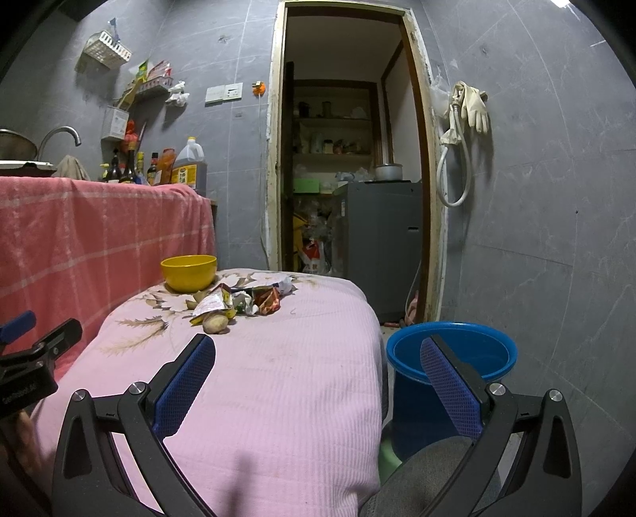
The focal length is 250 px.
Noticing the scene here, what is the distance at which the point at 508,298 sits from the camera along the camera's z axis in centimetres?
65.2

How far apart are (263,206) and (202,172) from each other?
278mm

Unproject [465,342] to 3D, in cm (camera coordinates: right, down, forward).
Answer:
(35.5, 18.3, 47.9)

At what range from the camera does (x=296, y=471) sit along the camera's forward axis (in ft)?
0.403

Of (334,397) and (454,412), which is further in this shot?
(334,397)

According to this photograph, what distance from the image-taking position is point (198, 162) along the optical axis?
756mm

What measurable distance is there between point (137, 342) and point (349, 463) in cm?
29.4

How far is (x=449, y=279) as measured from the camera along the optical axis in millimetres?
994

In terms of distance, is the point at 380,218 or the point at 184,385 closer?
the point at 184,385

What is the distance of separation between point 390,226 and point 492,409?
1.357m

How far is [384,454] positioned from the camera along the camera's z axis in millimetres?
422

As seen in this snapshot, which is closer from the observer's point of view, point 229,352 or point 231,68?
point 229,352

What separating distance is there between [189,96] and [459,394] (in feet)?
4.231

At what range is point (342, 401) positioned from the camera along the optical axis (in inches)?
8.08

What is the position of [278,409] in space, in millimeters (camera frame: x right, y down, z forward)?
(-32, 123, 182)

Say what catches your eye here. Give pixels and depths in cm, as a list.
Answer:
- blue bucket (482,350): 43.5 cm

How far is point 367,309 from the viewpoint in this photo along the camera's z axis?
0.392 m

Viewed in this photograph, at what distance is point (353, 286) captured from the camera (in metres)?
0.559
